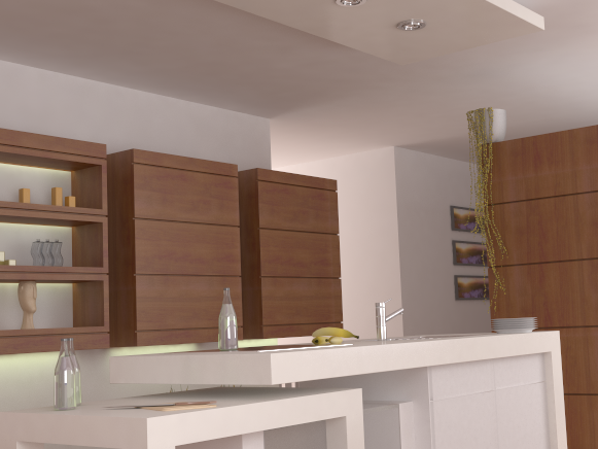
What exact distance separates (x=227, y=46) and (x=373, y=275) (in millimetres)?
3728

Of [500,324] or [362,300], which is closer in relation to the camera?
[500,324]

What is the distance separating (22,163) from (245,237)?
1.75 m

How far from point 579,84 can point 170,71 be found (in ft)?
9.45

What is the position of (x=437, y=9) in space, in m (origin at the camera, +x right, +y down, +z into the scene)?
(0.67, -1.03, 4.35)

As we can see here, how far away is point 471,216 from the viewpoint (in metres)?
9.42

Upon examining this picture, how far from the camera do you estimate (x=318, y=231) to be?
272 inches

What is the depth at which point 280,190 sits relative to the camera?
21.7ft

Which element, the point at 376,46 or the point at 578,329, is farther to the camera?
the point at 578,329

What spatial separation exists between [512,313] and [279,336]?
1.69 m

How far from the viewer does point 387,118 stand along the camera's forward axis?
7.31 meters

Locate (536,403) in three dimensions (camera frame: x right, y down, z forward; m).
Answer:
(1.15, 0.87, 4.37)

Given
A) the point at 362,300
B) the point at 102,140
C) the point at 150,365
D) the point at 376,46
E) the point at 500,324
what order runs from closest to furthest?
the point at 150,365 → the point at 500,324 → the point at 376,46 → the point at 102,140 → the point at 362,300

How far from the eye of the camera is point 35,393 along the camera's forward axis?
17.7 ft

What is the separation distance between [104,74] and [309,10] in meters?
1.95

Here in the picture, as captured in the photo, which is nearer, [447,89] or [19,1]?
[19,1]

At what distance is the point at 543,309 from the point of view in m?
5.54

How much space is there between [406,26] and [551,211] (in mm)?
1677

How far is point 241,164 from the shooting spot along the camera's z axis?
6.88m

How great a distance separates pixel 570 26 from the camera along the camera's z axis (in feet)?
16.7

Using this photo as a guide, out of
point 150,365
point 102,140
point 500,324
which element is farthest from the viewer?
point 102,140

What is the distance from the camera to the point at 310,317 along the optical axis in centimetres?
673

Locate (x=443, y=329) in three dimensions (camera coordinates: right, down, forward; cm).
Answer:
(140, 101, 879)
